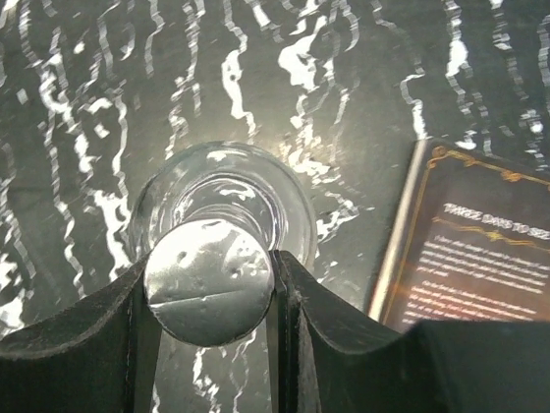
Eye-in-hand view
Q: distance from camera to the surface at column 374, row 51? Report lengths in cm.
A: 34.3
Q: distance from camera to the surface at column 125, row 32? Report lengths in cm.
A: 32.8
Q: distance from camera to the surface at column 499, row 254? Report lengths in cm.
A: 34.2
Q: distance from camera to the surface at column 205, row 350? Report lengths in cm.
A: 33.9
